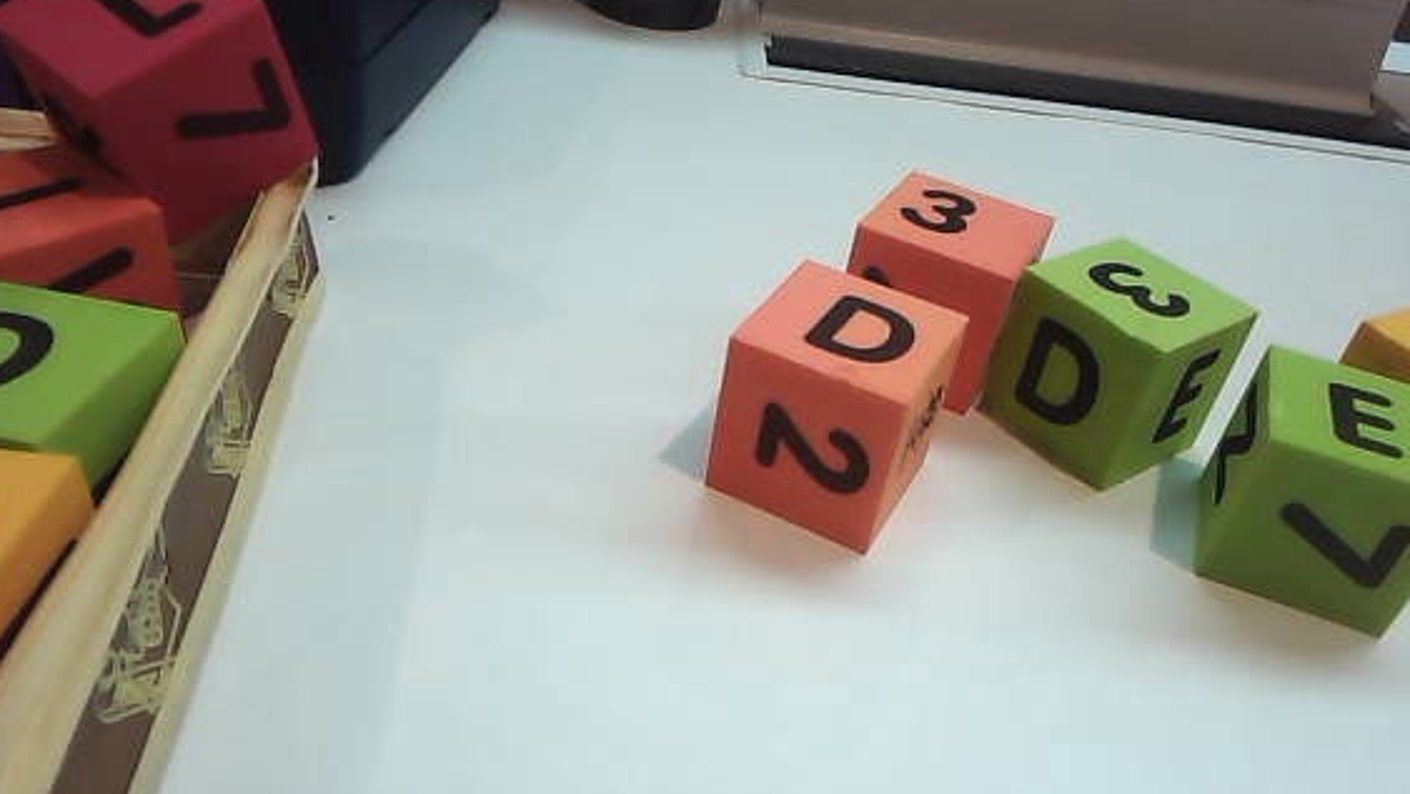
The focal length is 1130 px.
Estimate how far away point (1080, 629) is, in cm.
29.6
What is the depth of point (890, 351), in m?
0.292
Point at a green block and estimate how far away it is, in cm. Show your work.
Pixel: (1336, 482)
Opposite edges: (1298, 608), (1378, 376)
Span in the image = sqrt((1378 - 1298)**2 + (608 - 376)**2) = 245 px
Physical span ~ 6.8 cm
Depth = focal length * physical span / span in the image = 1130 * 6.8 / 245 = 31.4 cm
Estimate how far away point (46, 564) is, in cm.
21.0
